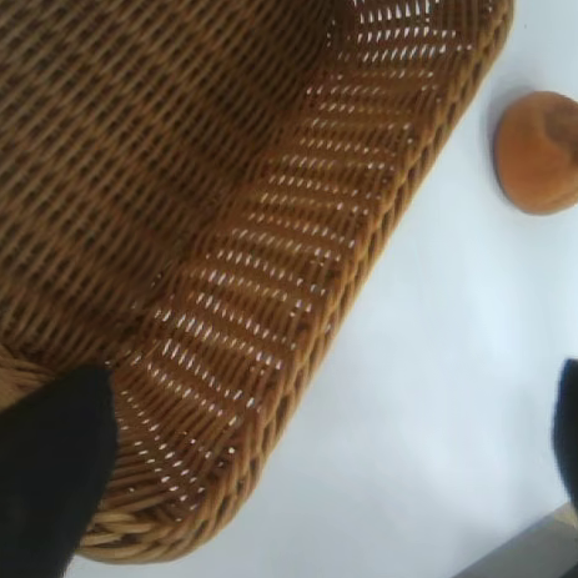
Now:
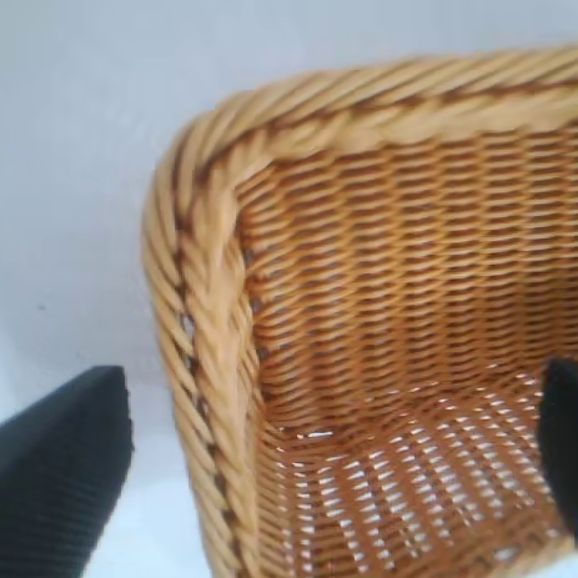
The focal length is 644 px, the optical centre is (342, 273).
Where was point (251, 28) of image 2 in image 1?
out of view
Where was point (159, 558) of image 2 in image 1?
out of view
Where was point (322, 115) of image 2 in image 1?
out of view
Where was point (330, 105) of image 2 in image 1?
out of view
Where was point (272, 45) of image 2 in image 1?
out of view
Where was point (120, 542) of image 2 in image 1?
out of view
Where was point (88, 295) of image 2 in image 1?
out of view
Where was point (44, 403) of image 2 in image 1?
on the gripper
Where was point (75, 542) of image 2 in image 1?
on the gripper
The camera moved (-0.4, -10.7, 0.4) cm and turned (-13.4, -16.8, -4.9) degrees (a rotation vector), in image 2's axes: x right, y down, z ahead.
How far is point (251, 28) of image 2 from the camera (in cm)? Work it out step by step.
In image 1: out of view, so can't triangulate
Depth ≈ 22.3 cm
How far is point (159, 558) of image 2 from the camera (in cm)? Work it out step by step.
In image 1: out of view, so can't triangulate
Depth ≈ 28.1 cm
